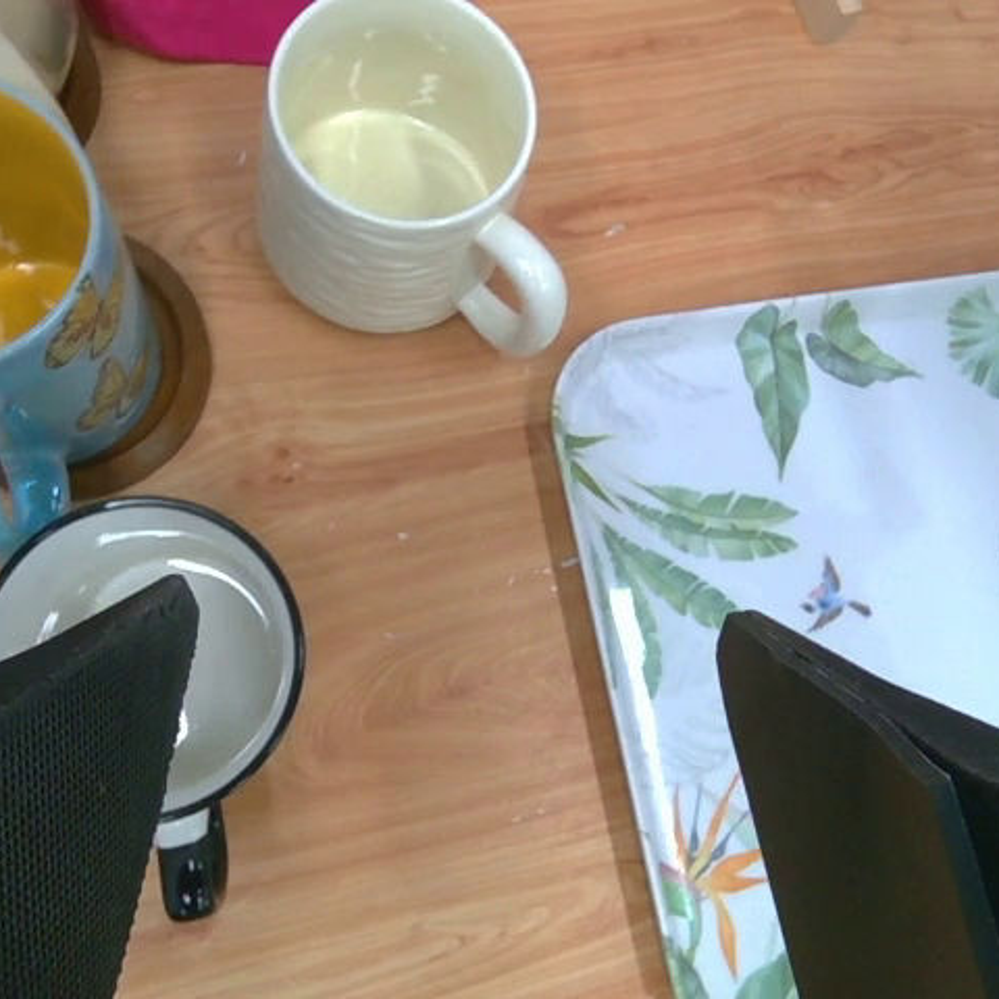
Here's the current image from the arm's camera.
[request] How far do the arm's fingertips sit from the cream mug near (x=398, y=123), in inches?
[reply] 11.0 inches
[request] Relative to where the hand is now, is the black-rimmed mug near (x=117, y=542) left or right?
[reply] Left
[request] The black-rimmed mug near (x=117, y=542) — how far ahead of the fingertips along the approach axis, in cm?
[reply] 7.4 centimetres
